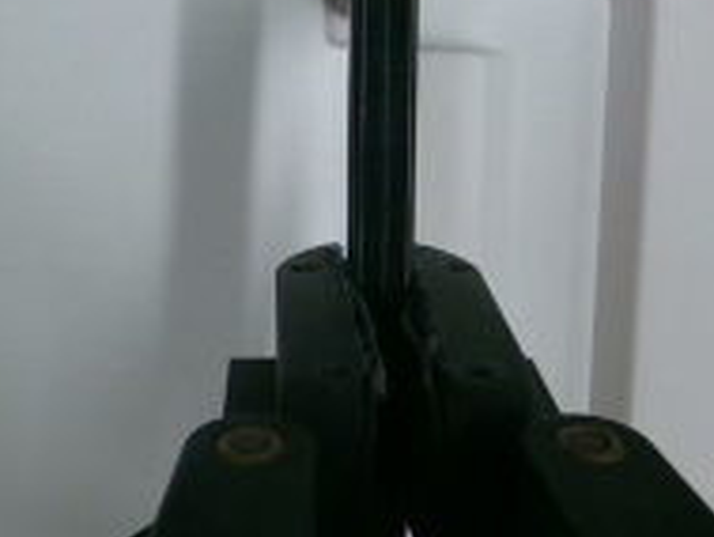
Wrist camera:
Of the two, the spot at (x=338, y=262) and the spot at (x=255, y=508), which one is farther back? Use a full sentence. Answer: From the camera's viewpoint, the farther of the spot at (x=338, y=262) and the spot at (x=255, y=508) is the spot at (x=338, y=262).
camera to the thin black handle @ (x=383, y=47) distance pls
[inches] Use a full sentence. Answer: In this image, the depth of the thin black handle @ (x=383, y=47) is roughly 3.7 inches.
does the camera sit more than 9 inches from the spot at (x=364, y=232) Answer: No
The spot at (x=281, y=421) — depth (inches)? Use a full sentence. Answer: Measured from the camera, the spot at (x=281, y=421) is 3.0 inches away.
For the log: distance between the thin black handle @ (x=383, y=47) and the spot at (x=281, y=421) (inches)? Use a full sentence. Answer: The Euclidean distance from the thin black handle @ (x=383, y=47) to the spot at (x=281, y=421) measures 1.7 inches.
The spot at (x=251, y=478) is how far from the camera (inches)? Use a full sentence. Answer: Measured from the camera, the spot at (x=251, y=478) is 2.7 inches away.
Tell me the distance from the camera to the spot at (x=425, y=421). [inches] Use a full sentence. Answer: Measured from the camera, the spot at (x=425, y=421) is 3.2 inches away.
